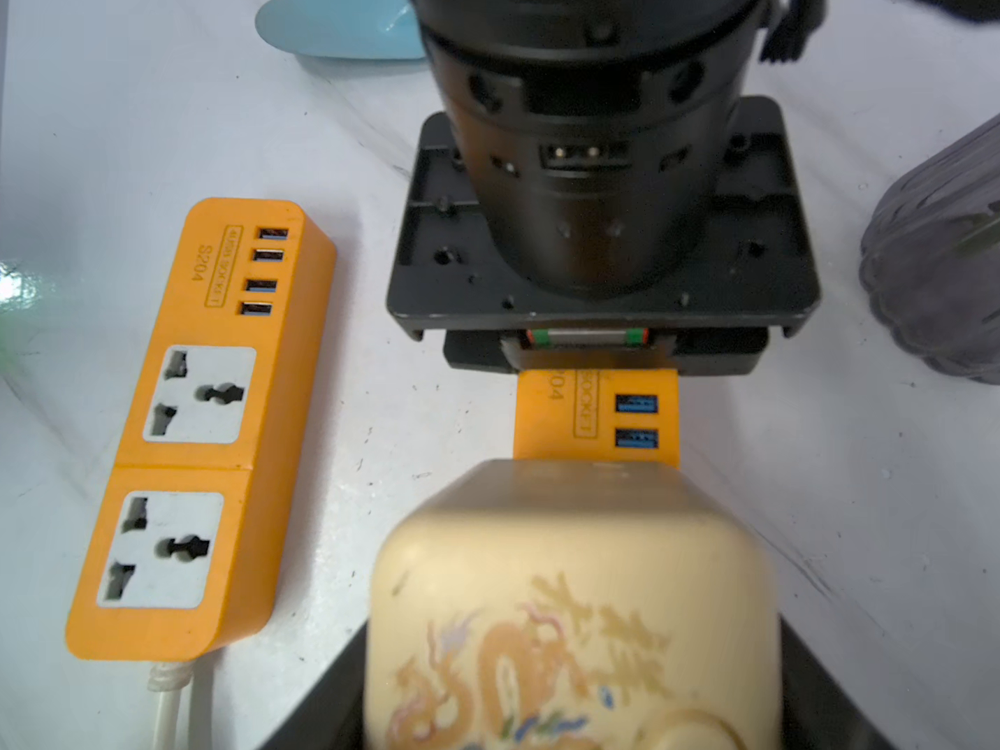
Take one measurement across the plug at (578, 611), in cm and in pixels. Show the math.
True span: about 5.4 cm
Edge pixels: (370, 611), (776, 611)
Span in pixels = 776 - 370 = 406 px
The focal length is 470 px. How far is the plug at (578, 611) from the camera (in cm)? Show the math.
Distance from the camera = focal length * true span / span in pixels = 470 * 5.4 / 406 = 6.3 cm
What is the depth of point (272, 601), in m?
0.181
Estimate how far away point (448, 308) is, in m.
0.112
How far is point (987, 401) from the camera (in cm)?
21.8
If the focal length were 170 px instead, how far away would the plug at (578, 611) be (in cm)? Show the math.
Distance from the camera = focal length * true span / span in pixels = 170 * 5.4 / 406 = 2.3 cm
